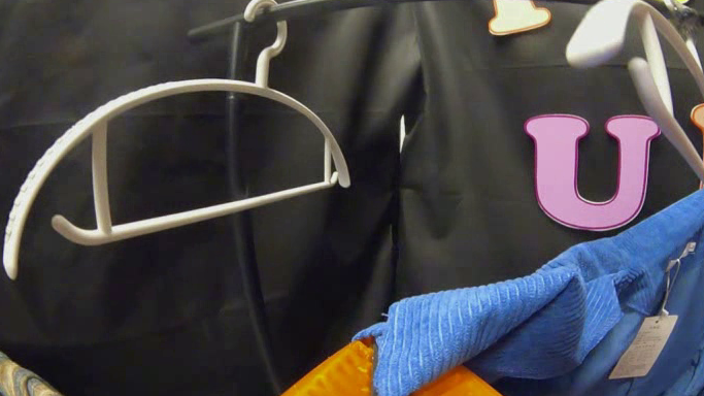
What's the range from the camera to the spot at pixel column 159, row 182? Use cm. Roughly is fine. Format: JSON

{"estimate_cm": 42}

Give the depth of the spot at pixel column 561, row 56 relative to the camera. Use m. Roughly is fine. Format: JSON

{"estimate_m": 0.57}

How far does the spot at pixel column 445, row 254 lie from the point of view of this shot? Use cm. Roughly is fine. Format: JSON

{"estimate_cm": 85}

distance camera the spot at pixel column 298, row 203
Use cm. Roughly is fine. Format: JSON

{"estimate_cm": 65}

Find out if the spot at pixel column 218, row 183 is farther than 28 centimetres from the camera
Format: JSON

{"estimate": true}

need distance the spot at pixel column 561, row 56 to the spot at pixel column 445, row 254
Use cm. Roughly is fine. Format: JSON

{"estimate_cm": 64}

